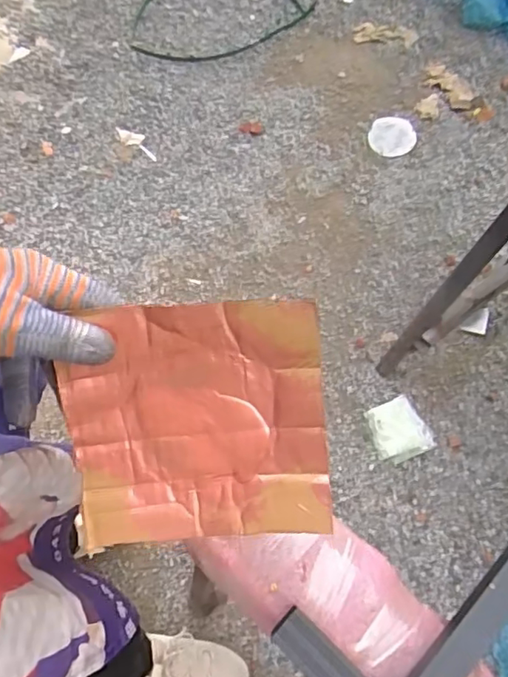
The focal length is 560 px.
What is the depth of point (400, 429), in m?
1.12
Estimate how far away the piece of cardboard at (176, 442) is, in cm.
33.9
